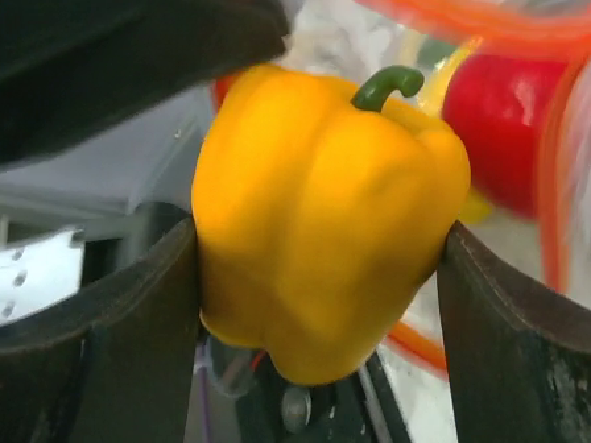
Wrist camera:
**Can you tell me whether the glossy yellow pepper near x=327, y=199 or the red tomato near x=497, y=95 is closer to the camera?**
the glossy yellow pepper

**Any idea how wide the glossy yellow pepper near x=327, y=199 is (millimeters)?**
I'd say 64 mm.

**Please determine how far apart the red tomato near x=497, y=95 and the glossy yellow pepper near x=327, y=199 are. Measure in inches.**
2.9 in

